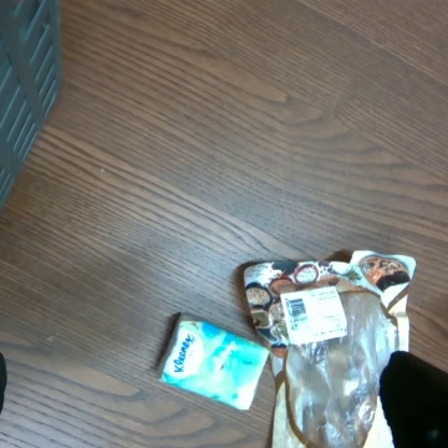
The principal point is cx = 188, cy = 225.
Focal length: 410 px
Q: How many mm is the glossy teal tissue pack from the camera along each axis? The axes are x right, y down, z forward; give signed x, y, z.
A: 19, 104, 309
